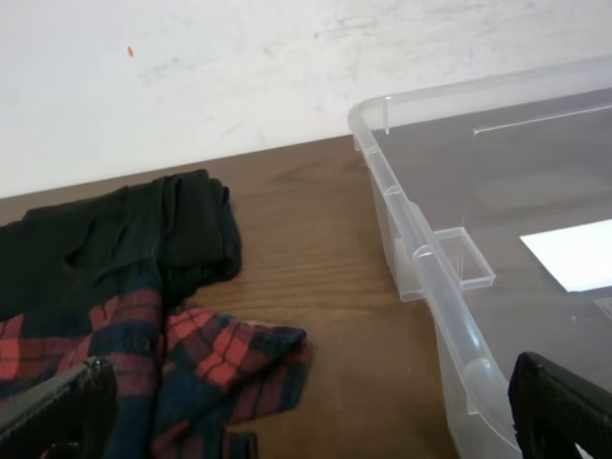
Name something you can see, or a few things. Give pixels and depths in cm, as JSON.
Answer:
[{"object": "plaid shirt", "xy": [212, 364], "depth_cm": 24.9}]

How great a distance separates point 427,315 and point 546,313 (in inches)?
3.14

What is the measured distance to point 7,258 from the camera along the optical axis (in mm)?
413

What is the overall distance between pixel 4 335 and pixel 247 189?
11.89 inches

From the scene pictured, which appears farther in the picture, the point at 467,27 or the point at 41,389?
the point at 467,27

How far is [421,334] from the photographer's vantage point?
298 mm

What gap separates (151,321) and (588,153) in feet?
1.21

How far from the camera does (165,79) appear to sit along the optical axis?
0.55 metres

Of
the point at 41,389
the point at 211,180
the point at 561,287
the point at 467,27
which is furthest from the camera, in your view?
the point at 467,27

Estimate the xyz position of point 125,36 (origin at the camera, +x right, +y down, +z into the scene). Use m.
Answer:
(-0.230, -0.246, 0.522)

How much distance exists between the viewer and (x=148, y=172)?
2.045 ft

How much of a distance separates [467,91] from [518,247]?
0.14m

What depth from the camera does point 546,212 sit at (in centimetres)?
36.8

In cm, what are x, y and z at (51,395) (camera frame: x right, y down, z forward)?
(-4.8, 3.1, 7.7)

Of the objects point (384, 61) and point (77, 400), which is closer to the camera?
point (77, 400)

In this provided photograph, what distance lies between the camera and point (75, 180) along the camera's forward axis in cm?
62.7

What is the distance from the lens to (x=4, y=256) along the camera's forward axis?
0.41 m

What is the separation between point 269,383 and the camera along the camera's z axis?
0.27 metres
